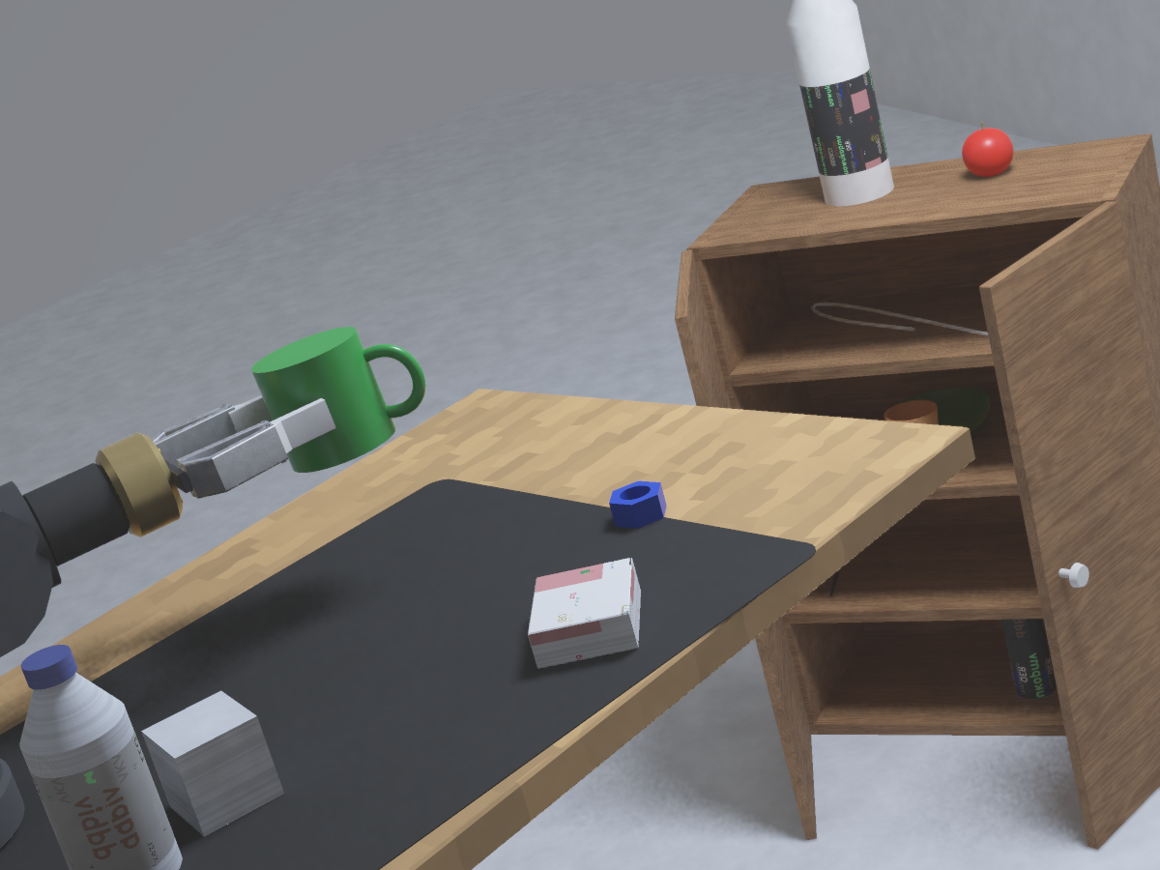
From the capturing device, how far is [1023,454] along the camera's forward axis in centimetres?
220.4

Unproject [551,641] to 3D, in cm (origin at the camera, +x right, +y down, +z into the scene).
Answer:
(-1.9, 13.8, 136.7)

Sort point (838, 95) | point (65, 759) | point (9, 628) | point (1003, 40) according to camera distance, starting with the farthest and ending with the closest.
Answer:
point (1003, 40) > point (838, 95) > point (9, 628) > point (65, 759)

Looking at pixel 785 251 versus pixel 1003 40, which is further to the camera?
pixel 1003 40

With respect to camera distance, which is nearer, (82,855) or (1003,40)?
(82,855)

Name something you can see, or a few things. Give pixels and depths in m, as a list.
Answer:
- bottle (92, 771): 1.198 m
- nut (638, 505): 1.544 m

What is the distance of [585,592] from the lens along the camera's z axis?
1403mm

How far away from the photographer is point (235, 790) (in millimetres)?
1287

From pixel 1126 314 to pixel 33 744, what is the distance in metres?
1.502

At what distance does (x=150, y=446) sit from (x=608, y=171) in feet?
15.214

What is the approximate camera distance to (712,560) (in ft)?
4.805

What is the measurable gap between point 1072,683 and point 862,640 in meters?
0.668

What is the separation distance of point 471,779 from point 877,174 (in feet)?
4.734

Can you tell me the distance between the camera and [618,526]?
5.122 ft

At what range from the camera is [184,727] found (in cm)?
129.7

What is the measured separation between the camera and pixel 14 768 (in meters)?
1.441

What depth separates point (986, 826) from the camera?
2485mm

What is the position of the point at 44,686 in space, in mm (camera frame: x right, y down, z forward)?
(-314, 148, 1194)
